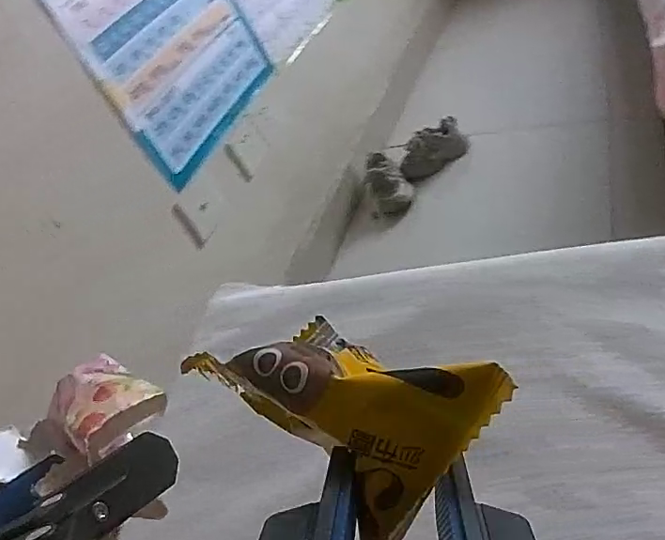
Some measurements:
does the spot at pixel 563,462 sit closer to the lens than the spot at pixel 562,239 does
yes

Quick sanity check: the spot at pixel 645,228 more than 2000 mm out from the camera?
no

the depth at the spot at pixel 326,259? A rough figure will do.
1249 mm

What's the length of the vector from the spot at pixel 326,259 to the spot at pixel 563,462? A rough figure will do.
979 mm

Camera-wise, the spot at pixel 612,39 or the spot at pixel 486,205, which is closer?
the spot at pixel 486,205

How far does the camera sit from the spot at pixel 409,208? A rough figure will do.
1266 mm

In the actual world, the spot at pixel 612,39 is how far from the spot at pixel 562,239? A rough figure will do.
849 mm

If you measured straight from the spot at pixel 409,208 to the spot at pixel 645,228 with a ruler, what would you get? A rough figure will do.
517 mm

